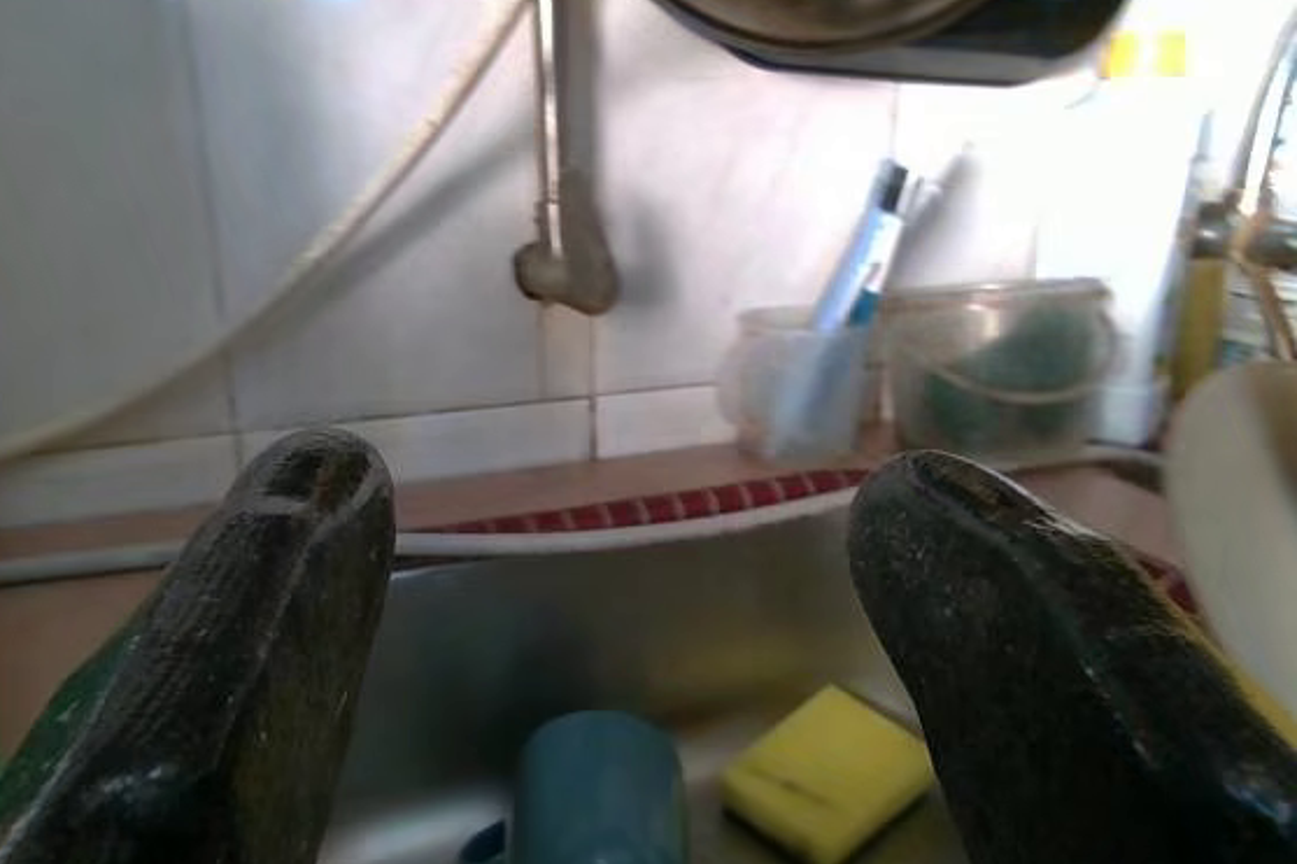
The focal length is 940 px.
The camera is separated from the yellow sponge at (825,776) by 45 cm.
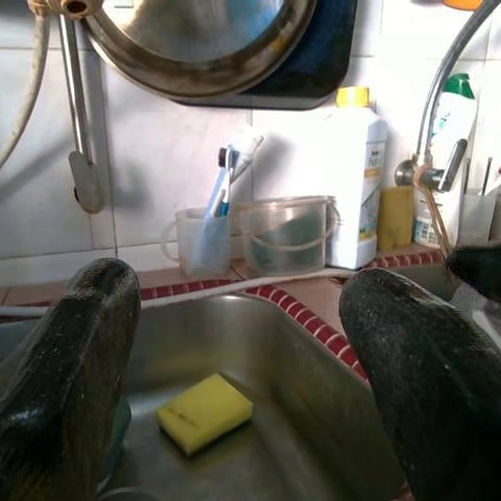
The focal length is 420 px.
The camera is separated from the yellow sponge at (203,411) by 47 cm.
